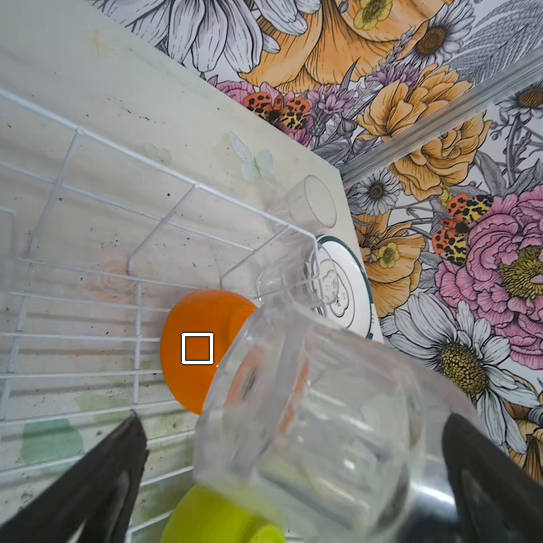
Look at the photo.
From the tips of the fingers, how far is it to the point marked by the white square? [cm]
about 18.6 cm

